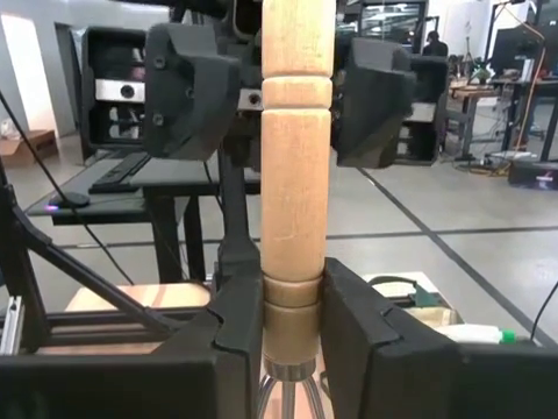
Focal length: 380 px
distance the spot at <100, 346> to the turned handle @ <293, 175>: 675 mm
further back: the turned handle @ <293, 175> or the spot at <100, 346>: the spot at <100, 346>
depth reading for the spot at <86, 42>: 169 mm
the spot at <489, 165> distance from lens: 4372 mm
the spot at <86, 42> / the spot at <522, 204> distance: 4033 mm
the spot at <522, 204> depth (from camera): 3512 mm
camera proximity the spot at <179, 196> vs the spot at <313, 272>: the spot at <313, 272>
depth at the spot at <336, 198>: 3777 mm
